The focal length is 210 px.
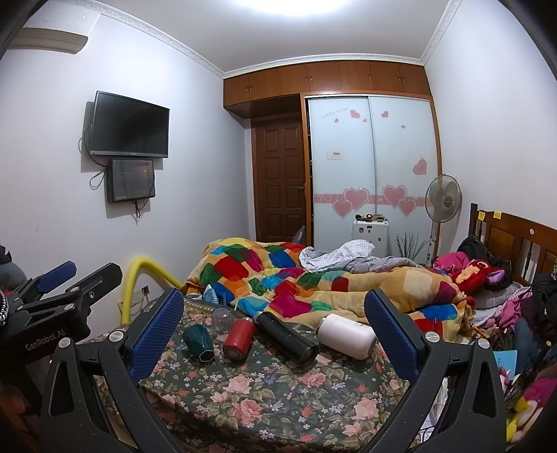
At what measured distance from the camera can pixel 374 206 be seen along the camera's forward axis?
211.1 cm

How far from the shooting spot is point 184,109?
1.749 metres

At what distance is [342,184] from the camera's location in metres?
2.196

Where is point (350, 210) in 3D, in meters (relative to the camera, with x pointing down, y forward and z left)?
(-0.211, 2.215, -0.854)

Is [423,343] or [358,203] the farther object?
[358,203]

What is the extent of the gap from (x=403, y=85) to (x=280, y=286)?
248.1 centimetres

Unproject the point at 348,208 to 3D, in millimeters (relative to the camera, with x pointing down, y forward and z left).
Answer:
(-241, 2217, -835)

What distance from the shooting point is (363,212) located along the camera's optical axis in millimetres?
2164

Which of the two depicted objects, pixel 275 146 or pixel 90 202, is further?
pixel 275 146

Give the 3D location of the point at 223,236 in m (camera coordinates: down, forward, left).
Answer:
(0.068, 2.595, 0.585)

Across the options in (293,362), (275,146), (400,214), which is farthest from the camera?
(275,146)

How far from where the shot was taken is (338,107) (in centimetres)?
202.8

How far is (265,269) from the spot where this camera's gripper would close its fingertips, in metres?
1.078

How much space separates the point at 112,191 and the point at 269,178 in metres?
2.274

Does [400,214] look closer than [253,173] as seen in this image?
Yes

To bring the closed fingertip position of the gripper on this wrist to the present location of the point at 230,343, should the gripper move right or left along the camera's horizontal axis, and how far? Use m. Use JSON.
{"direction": "left", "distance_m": 0.097}

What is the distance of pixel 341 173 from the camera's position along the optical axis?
2174mm

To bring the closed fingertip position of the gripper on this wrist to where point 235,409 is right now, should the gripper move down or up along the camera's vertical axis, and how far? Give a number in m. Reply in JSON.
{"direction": "down", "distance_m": 0.319}

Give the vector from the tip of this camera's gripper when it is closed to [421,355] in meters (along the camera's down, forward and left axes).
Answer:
(0.013, -0.071, -0.058)

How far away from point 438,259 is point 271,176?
242.0 centimetres

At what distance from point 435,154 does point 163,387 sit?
274.1 centimetres

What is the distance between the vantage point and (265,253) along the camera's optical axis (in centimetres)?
127.1

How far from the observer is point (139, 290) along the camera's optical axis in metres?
1.376

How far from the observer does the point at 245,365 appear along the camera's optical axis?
1.450 feet

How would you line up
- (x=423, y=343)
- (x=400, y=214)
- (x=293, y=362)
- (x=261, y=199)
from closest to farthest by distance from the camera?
(x=423, y=343) → (x=293, y=362) → (x=400, y=214) → (x=261, y=199)

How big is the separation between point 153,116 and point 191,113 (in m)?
0.638

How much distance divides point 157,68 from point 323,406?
2297 mm
